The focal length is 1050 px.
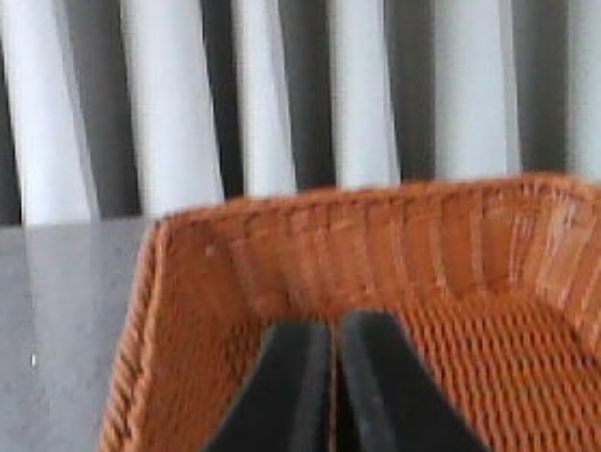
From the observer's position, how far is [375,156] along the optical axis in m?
0.793

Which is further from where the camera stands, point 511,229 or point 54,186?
point 54,186

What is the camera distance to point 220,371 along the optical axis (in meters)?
0.493

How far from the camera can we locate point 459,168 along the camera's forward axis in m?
0.810

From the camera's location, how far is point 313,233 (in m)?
0.567

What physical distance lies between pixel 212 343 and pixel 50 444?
8.5cm

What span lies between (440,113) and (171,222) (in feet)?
1.021

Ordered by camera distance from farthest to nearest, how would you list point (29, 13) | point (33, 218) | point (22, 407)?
point (33, 218) > point (29, 13) > point (22, 407)

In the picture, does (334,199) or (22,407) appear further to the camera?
(334,199)

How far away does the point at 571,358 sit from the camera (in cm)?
48.9

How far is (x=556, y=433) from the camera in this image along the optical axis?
1.394ft

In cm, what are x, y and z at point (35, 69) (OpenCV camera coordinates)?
(-18.8, -11.1, 75.5)

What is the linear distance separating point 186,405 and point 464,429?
326 millimetres

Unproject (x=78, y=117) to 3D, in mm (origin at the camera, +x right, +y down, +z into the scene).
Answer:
(-161, -79, 771)

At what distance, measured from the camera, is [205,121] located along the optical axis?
782 millimetres

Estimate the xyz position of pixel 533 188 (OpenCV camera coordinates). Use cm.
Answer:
(12.7, -2.0, 57.3)

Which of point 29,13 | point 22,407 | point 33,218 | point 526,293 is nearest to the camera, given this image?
point 22,407

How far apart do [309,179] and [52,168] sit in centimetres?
19.0

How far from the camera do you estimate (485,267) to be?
57.2cm

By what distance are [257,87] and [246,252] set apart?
0.231 metres

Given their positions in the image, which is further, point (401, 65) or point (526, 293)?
point (401, 65)

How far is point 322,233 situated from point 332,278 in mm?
25

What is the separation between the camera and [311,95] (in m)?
0.795
